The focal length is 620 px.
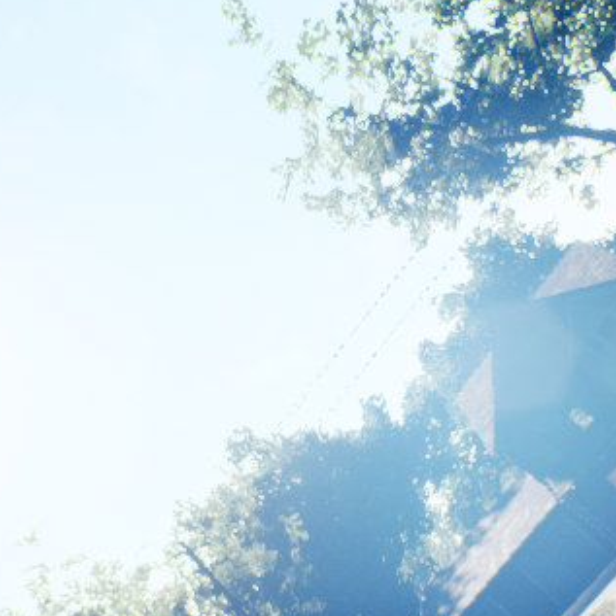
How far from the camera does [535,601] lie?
2736cm

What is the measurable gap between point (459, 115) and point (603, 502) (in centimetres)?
1827

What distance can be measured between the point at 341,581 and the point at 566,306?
3600 cm

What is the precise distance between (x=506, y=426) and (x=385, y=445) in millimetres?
31675

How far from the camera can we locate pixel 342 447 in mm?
59654

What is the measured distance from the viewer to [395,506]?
62.7m

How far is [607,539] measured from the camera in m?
26.1

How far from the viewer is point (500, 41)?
66.4 ft

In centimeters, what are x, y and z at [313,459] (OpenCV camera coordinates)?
(94, 1480, 5930)

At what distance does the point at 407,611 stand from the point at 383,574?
404cm

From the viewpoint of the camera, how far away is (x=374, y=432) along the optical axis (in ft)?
198

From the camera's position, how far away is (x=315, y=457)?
56.1m

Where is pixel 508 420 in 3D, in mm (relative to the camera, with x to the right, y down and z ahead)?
(9873, 5524, 28946)

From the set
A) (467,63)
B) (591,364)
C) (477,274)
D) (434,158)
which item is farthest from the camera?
(477,274)

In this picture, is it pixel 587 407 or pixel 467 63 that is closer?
pixel 467 63

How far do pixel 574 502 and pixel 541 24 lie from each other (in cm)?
1926

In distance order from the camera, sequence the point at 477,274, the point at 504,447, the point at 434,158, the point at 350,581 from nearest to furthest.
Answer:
the point at 434,158 < the point at 504,447 < the point at 350,581 < the point at 477,274

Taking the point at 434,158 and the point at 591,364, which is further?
the point at 591,364

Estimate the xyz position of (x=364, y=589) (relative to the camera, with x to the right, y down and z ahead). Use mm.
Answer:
(5227, 24933, 52652)

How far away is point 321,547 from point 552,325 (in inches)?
1441

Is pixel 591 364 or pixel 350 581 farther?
pixel 350 581

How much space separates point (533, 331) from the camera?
2883 centimetres

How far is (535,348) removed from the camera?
28703mm
